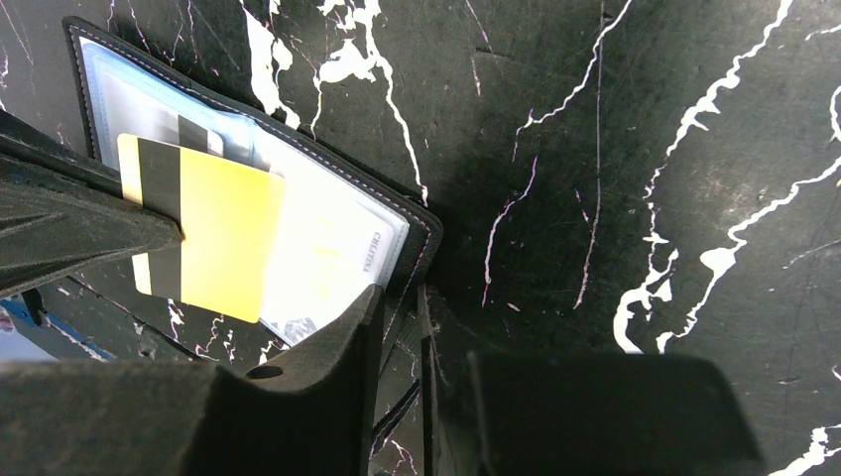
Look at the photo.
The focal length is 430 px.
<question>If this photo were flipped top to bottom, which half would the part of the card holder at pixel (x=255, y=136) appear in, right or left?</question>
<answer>Left.</answer>
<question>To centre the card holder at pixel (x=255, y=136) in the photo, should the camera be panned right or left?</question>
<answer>Left.</answer>
